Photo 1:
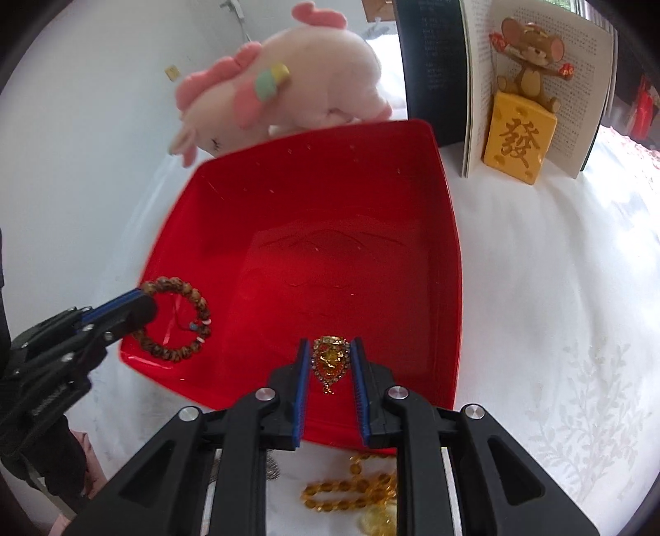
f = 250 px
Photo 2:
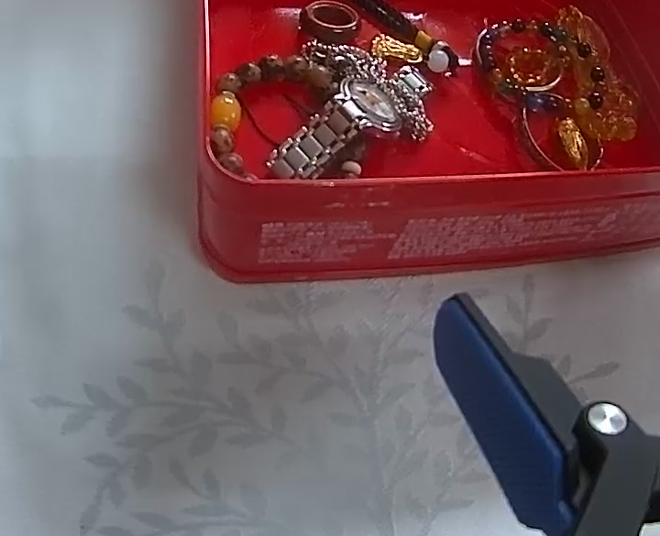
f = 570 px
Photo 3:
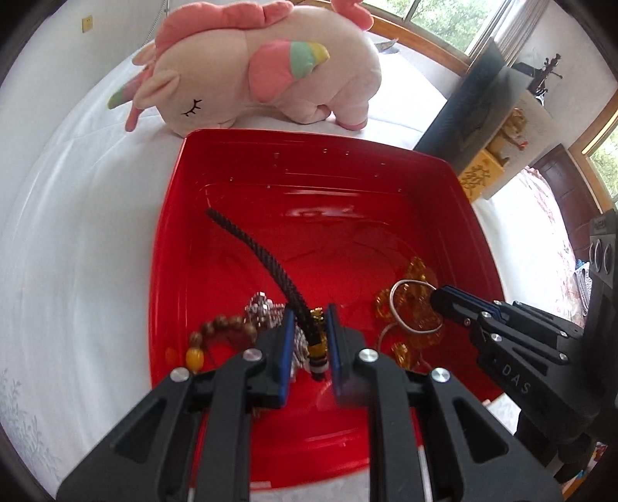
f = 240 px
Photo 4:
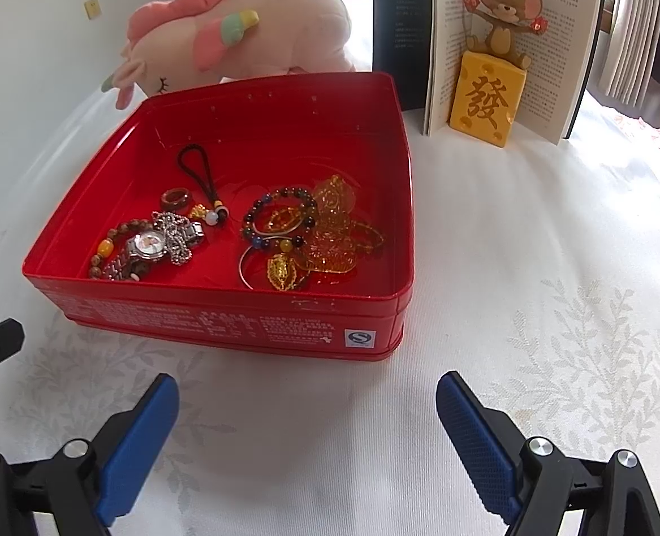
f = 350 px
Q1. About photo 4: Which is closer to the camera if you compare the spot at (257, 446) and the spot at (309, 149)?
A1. The spot at (257, 446), by the look of it.

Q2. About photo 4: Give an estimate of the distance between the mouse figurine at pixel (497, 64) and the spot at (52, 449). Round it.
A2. Estimated: 19 in.

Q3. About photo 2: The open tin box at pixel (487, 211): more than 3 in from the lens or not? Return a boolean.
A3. True

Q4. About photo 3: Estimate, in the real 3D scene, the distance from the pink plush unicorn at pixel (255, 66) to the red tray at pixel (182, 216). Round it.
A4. Somewhere around 6 in.

